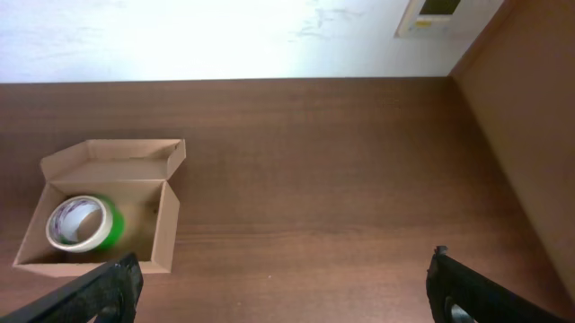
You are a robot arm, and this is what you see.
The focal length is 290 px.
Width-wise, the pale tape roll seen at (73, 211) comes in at 94 millimeters.
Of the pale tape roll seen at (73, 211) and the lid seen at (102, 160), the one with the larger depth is the lid.
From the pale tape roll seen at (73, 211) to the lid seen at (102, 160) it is 127 millimeters.
